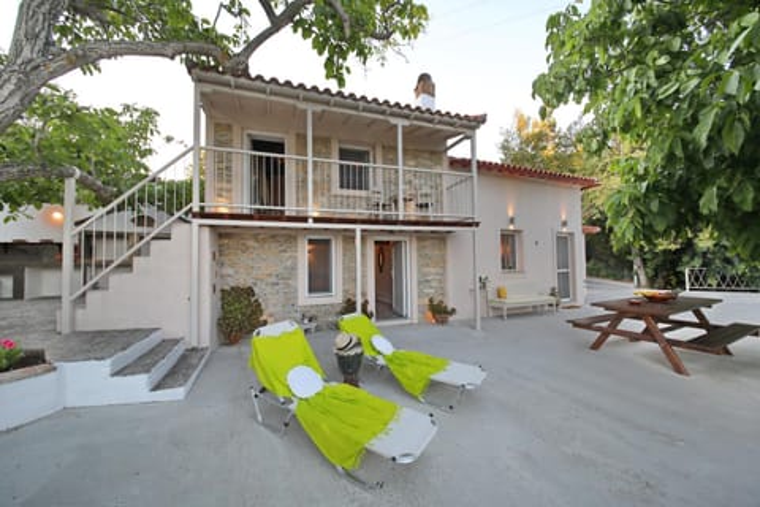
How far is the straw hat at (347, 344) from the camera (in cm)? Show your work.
Opposite edges: (334, 342), (360, 342)
Physical size ≈ 31.4 cm
Apparent size = 360 - 334 = 26 px
Focal length ≈ 290 px
Depth = focal length · physical size / apparent size = 290 · 31.4 / 26 = 350.2 cm
